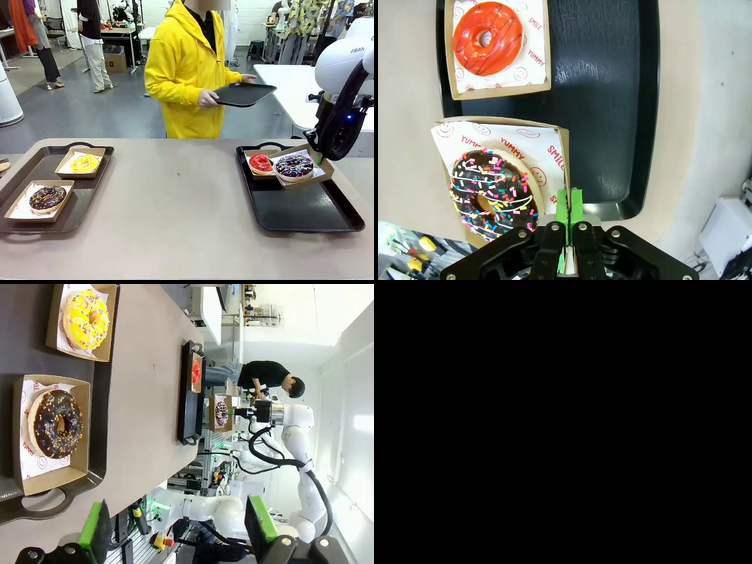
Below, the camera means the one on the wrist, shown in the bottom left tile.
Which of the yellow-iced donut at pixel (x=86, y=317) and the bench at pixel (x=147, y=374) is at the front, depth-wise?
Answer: The yellow-iced donut.
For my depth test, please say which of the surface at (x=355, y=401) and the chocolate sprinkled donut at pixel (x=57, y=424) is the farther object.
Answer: The surface at (x=355, y=401).
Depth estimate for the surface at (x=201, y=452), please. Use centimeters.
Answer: 256 cm.
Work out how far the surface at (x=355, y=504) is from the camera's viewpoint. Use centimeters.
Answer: 266 cm.
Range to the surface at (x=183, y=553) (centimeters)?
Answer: 376 cm.
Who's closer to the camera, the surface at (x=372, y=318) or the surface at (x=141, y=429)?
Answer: The surface at (x=141, y=429).
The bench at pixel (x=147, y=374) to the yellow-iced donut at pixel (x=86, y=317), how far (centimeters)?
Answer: 31 cm.
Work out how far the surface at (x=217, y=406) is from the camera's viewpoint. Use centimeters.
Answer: 92 cm.
